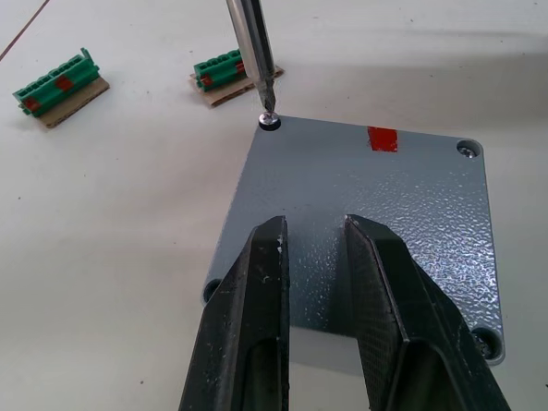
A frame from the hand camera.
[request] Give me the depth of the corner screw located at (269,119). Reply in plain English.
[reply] Maybe 4.8 inches.
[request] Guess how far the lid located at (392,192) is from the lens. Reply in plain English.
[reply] Around 4.3 inches.
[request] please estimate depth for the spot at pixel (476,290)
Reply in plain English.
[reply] 3.6 inches from the camera.
